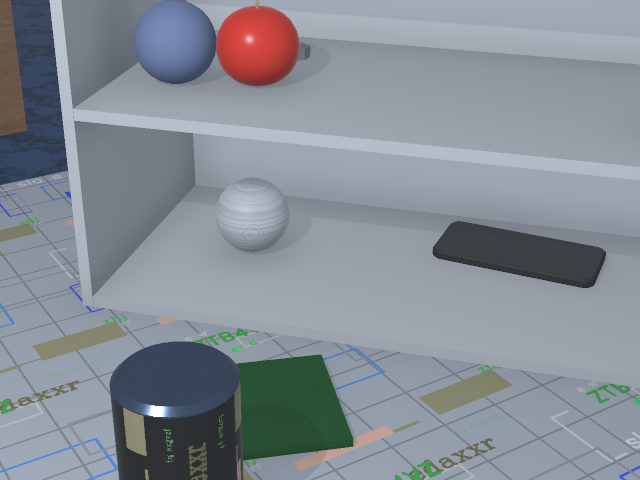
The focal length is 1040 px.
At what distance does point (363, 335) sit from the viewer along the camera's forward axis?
819 mm

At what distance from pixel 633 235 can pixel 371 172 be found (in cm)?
25.5

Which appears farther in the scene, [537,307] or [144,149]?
[144,149]

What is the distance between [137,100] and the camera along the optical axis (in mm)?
813

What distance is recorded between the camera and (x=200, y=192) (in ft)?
3.480

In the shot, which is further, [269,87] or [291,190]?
[291,190]

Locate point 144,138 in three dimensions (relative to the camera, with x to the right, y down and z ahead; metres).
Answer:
(-0.158, -0.091, 0.934)

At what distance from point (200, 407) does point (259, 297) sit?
0.307 meters

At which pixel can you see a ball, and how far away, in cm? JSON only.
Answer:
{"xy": [174, 41], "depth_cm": 80.7}

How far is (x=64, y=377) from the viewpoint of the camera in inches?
30.75

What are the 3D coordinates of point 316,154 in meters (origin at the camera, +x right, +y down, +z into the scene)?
(-0.003, -0.084, 1.026)

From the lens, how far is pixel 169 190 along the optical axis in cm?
100.8

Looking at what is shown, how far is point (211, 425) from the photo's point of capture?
0.575m

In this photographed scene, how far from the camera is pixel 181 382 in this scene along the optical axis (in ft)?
1.919

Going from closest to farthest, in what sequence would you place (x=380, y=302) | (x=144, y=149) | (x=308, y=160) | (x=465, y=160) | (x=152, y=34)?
(x=465, y=160) < (x=152, y=34) < (x=380, y=302) < (x=144, y=149) < (x=308, y=160)

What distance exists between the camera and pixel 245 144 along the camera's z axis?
104.1 centimetres

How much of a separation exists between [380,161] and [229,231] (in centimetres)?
18.3

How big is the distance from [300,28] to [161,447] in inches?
20.19
